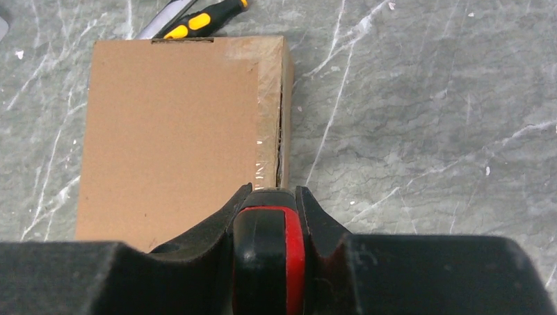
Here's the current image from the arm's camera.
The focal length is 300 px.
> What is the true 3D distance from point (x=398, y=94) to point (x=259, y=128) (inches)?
5.8 inches
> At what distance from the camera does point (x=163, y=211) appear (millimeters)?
260 millimeters
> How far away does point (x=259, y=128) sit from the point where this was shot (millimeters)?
250 millimeters
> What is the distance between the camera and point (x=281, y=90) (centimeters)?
25.0 centimeters
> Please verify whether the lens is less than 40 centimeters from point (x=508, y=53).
yes
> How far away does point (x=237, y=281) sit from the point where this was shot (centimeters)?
8.1 centimeters
